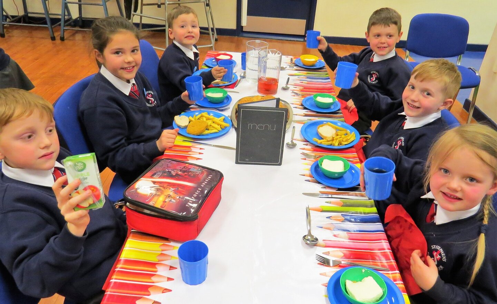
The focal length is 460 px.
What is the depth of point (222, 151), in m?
1.44
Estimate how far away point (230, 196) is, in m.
1.24
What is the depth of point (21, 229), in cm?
103.3
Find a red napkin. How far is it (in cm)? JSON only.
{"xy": [403, 243], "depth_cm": 121.4}
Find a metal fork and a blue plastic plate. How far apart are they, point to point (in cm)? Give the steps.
Metal fork: at (339, 262), depth ≈ 106.7 cm
Blue plastic plate: at (313, 132), depth ≈ 156.4 cm
Gap across the image ≈ 32.3 cm
Depth gap = 156.4 - 106.7 = 49.7 cm
Straight-line distance = sqrt(gap across the image^2 + depth gap^2) = sqrt(32.3^2 + 49.7^2) = 59.3 cm
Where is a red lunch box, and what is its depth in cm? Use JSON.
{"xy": [173, 199], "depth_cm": 109.6}
